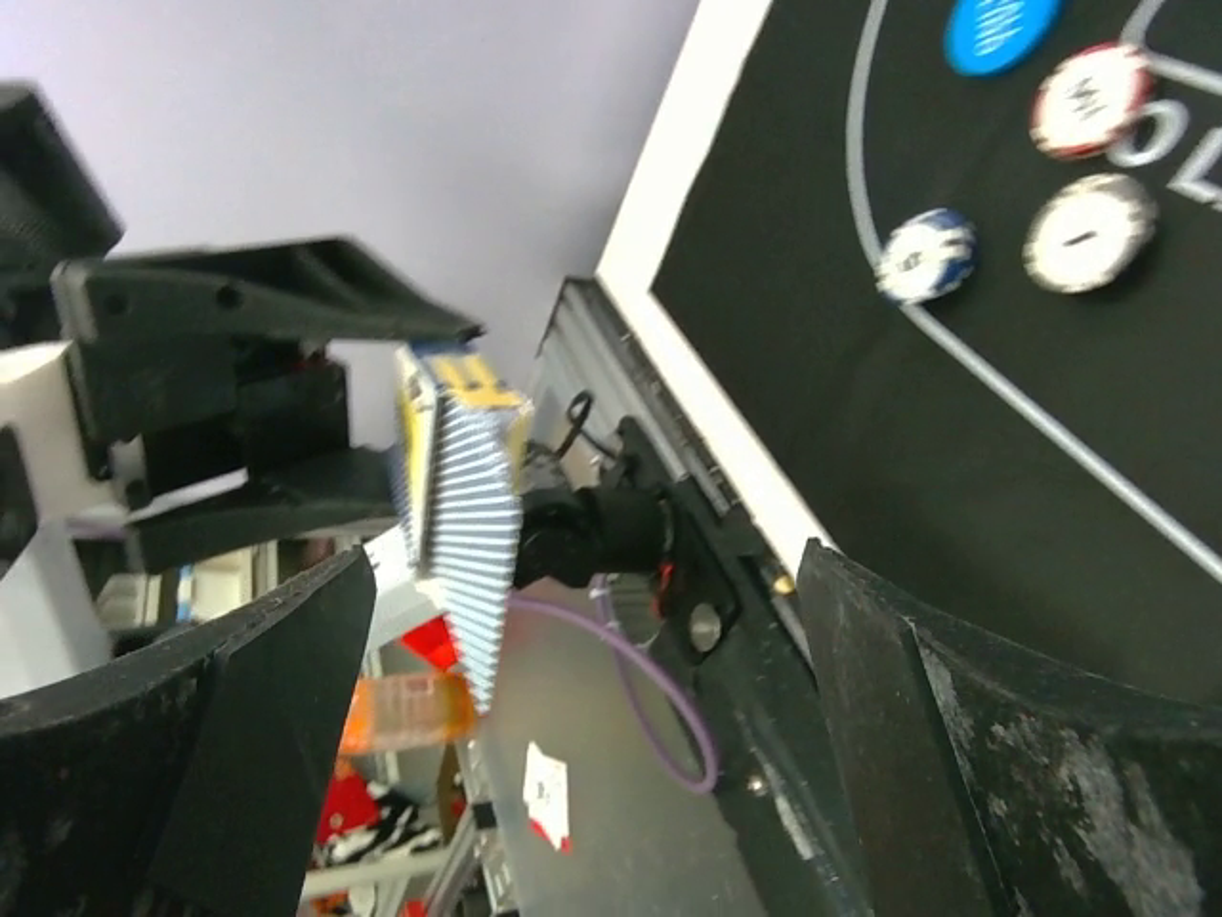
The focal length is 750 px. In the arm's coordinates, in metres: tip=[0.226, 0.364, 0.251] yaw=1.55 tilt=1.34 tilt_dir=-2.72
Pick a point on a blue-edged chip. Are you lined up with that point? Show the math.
Blue-edged chip: pixel (927, 258)
Spot straight below the gripper: (1179, 577)
Offset right in the image: about -0.072 m
Offset up in the image: about 0.148 m
Image right, in the arm's axes = (cos(yaw), sin(yaw)) = (cos(1.55), sin(1.55)) = (0.021, 1.000)
Image up, in the arm's axes = (-sin(yaw), cos(yaw)) = (-1.000, 0.021)
Move = offset right * image right + offset up * image up = -0.072 * (0.021, 1.000) + 0.148 * (-1.000, 0.021) = (-0.150, -0.069) m
New position = tip + move = (0.226, 0.364) + (-0.150, -0.069) = (0.076, 0.295) m
Distance to move = sqrt((-0.150)^2 + (-0.069)^2) = 0.165 m
Lined up (within 0.02 m)? 0.165 >= 0.02, so no
